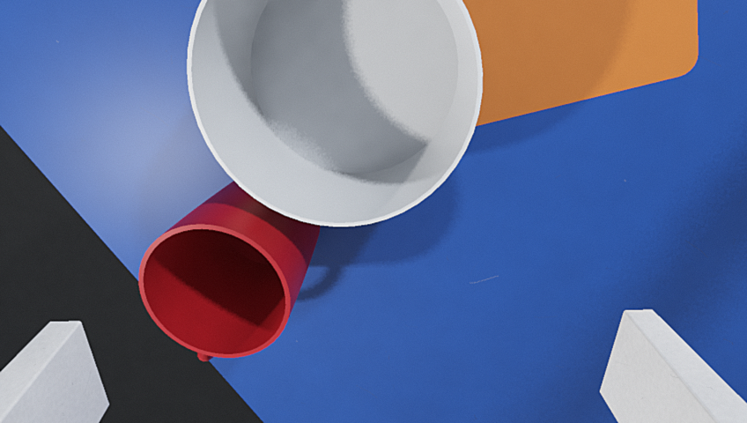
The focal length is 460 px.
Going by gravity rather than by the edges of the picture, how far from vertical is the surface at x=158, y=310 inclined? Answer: ~2 degrees.
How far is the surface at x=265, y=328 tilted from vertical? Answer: ~1 degree.
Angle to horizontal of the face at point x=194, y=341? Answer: ~88 degrees.
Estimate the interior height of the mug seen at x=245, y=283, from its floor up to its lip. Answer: ~0.11 m.
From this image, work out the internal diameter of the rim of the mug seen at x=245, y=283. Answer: ~0.09 m.
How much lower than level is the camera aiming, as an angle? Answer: ~67 degrees.
